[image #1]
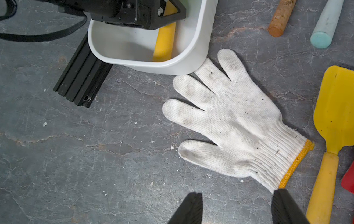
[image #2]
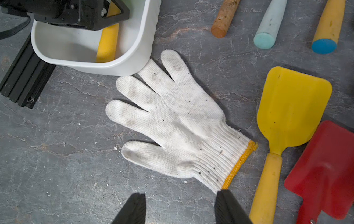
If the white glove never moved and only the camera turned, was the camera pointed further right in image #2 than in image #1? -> Yes.
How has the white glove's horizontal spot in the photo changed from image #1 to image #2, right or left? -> Left.
